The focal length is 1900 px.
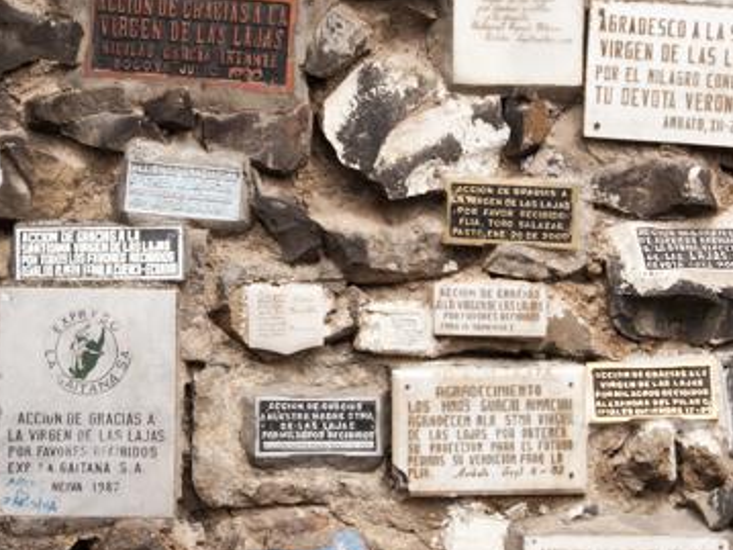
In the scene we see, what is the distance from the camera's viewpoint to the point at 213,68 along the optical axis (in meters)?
5.14

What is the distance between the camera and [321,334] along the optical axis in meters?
5.05

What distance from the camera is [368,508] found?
5.06m

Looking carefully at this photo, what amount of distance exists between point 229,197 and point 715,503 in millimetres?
1535

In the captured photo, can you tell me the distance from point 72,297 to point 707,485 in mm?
1759

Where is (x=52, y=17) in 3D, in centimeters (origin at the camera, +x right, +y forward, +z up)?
(-84, 507, 69)

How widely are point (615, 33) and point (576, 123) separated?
0.89ft

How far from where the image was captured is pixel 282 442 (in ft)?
16.4

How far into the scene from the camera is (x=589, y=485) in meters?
5.13

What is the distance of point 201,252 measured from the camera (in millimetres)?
5060

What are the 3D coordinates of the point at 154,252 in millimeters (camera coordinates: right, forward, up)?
(-556, 5013, 60)

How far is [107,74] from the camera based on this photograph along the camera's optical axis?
5094 mm

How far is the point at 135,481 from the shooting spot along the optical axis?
4.96 metres

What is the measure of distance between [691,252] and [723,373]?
338 millimetres

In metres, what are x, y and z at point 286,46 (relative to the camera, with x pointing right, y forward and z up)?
(-0.22, 5.17, 0.62)

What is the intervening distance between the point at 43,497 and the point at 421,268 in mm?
1146

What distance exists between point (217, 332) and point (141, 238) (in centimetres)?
32

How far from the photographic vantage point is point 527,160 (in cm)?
521
